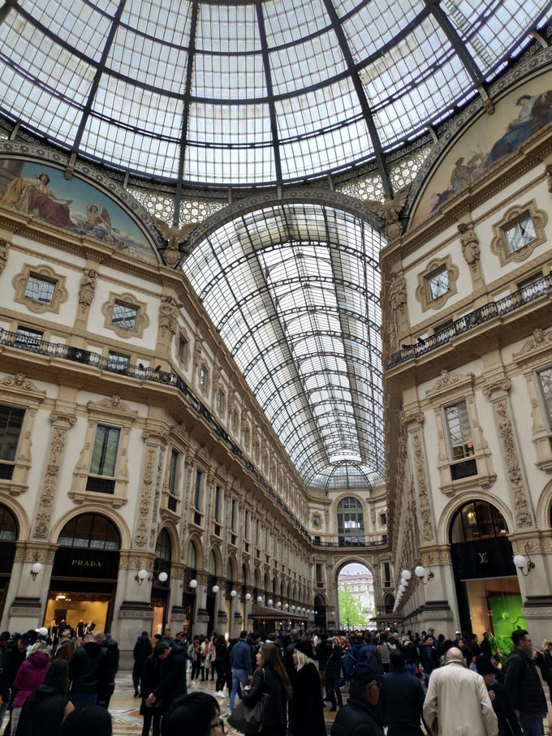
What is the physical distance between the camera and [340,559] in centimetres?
7188

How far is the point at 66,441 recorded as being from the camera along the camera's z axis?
21250 mm

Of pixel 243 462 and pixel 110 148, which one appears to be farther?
pixel 243 462

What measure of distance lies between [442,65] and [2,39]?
21315 mm

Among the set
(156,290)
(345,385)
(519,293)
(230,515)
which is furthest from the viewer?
(345,385)

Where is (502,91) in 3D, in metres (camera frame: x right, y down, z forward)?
(9.95, -12.14, 22.34)

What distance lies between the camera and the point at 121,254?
25438mm

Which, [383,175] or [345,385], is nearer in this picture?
[383,175]

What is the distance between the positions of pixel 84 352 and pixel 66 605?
10.3m

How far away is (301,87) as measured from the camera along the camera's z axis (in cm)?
2972

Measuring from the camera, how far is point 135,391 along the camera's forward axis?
76.3 feet

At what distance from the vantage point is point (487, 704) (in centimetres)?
477

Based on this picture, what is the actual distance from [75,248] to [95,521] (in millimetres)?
12703

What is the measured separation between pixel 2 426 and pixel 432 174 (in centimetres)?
2251

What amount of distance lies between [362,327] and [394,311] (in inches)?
852

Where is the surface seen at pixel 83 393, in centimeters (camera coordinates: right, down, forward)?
(-847, 114, 2239)

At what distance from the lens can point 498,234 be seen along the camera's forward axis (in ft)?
66.4

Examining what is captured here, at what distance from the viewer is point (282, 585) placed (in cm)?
4794

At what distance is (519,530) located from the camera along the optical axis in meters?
16.1

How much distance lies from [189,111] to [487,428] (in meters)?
24.7

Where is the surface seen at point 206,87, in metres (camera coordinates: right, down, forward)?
(-4.10, -16.60, 30.11)

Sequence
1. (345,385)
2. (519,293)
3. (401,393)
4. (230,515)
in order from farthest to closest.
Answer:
(345,385)
(230,515)
(401,393)
(519,293)

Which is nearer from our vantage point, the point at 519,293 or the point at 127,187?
the point at 519,293
